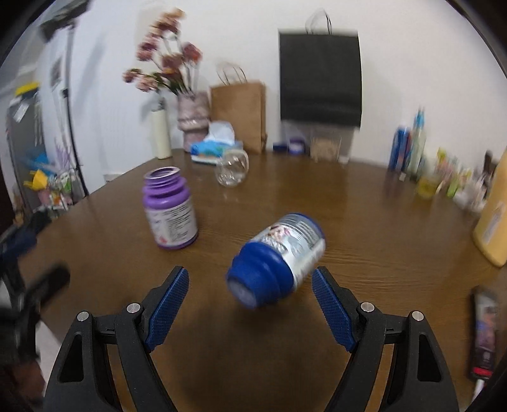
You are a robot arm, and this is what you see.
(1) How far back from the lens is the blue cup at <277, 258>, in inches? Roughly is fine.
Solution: About 6 in.
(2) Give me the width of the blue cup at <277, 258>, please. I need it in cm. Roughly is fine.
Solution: 6 cm, roughly.
